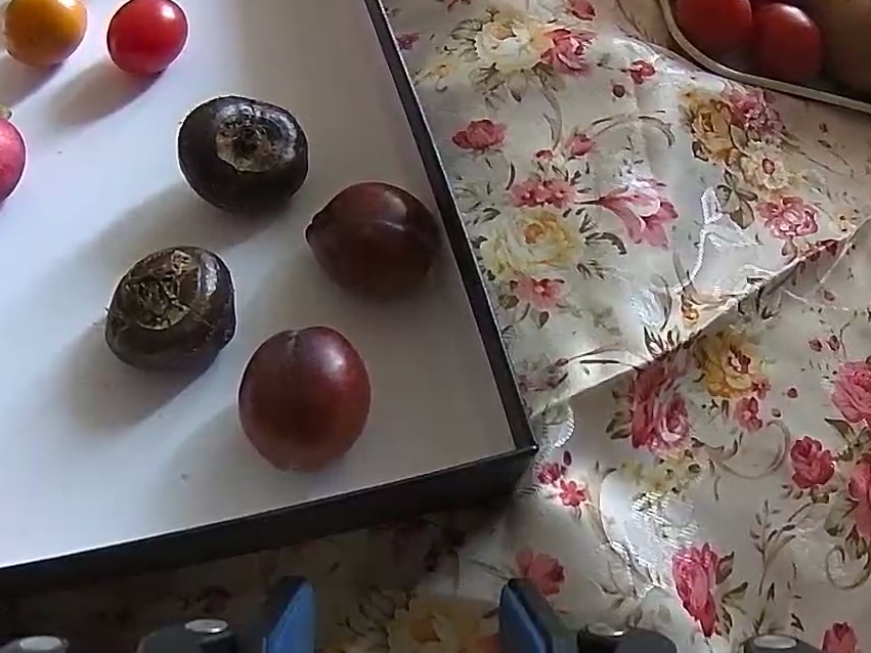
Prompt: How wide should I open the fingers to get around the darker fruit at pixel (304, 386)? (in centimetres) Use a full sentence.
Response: A gripper closing on the darker fruit at pixel (304, 386) needs an opening of about 3.7 cm.

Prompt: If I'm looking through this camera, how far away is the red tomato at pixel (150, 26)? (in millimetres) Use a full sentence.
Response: The range from the camera to the red tomato at pixel (150, 26) is 263 mm.

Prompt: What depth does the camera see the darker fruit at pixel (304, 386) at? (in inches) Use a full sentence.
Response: The camera sees the darker fruit at pixel (304, 386) at a depth of 7.9 in.

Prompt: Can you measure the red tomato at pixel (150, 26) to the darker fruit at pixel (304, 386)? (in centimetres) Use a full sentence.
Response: The estimated distance from the darker fruit at pixel (304, 386) to the red tomato at pixel (150, 26) is 17.6 cm.

